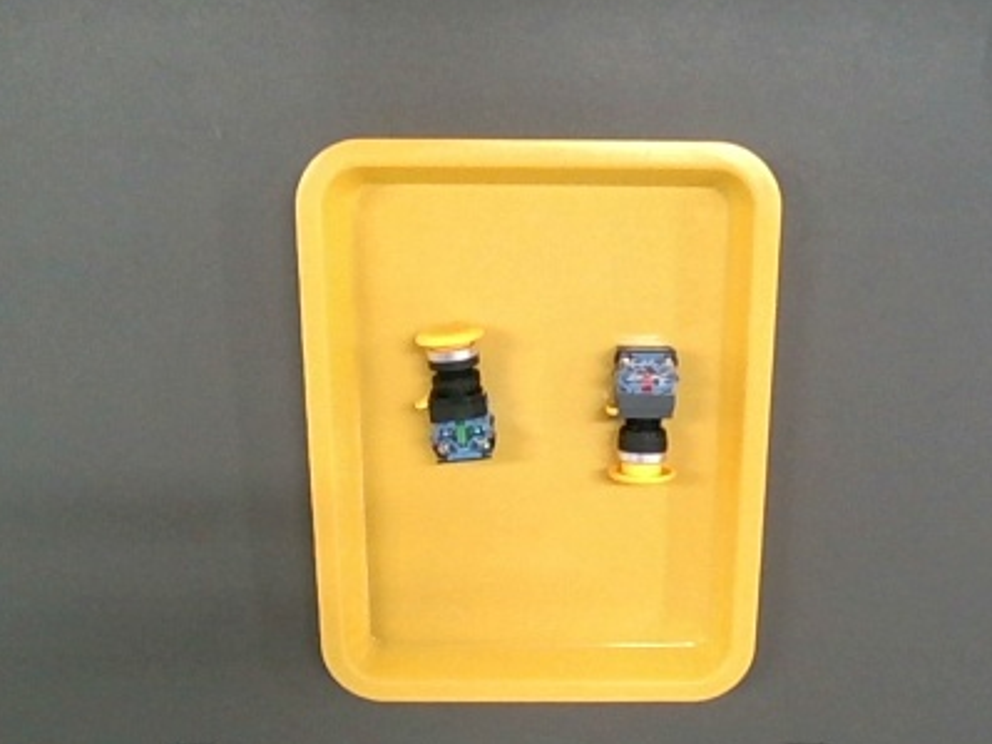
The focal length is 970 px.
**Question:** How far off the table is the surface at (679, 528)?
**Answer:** about 0.0 centimetres

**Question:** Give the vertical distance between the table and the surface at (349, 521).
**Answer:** about 1.7 centimetres

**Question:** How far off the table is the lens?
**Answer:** about 56.5 centimetres

